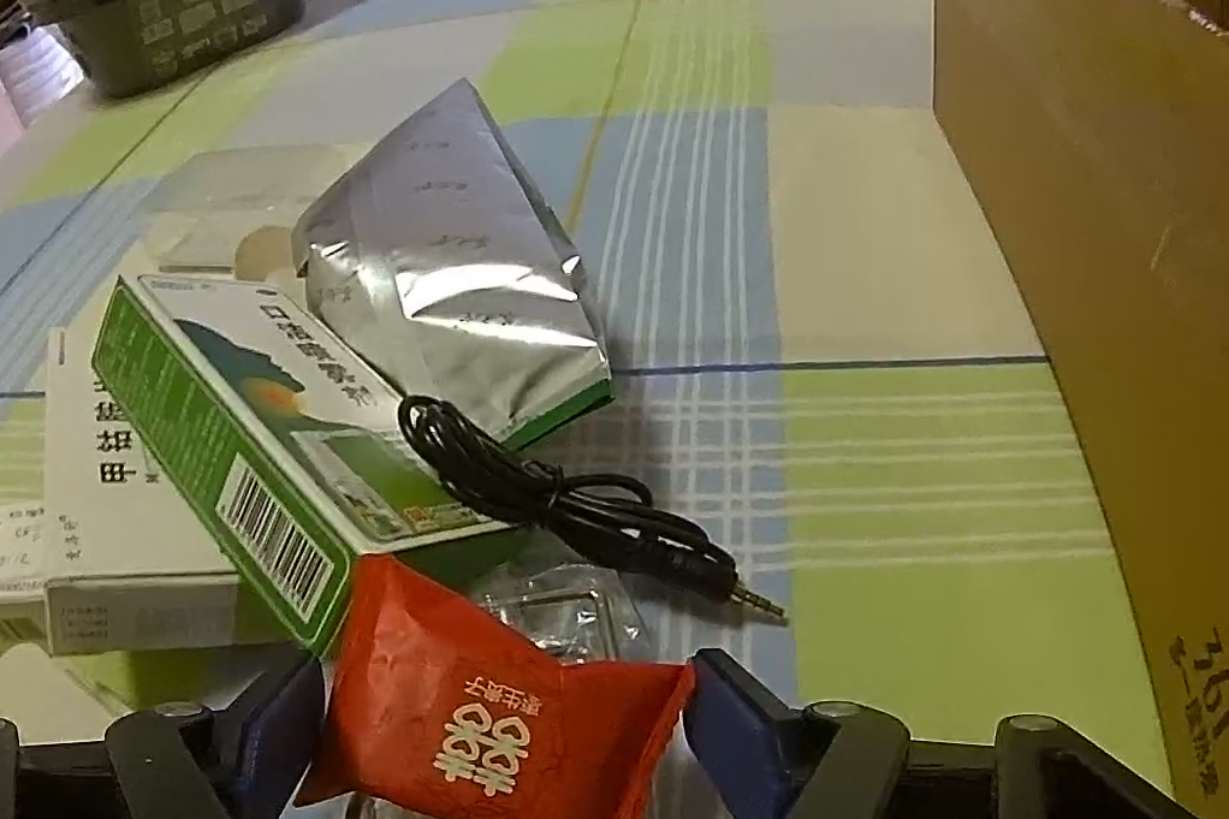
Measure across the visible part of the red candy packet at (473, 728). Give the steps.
Actual size ≈ 5.0 cm
Endpoints: (336, 678), (649, 792)
Apparent size = √((649 − 336)² + (792 − 678)²) = 333 px
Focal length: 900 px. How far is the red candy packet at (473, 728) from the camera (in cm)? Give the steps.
Distance from the camera = focal length × actual size ÷ apparent size = 900 × 5.0 ÷ 333 = 13.5 cm
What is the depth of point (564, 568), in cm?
20.6
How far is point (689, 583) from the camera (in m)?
0.197
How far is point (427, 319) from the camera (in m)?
0.233
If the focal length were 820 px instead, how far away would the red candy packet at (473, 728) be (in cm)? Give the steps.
Distance from the camera = focal length × actual size ÷ apparent size = 820 × 5.0 ÷ 333 = 12.3 cm
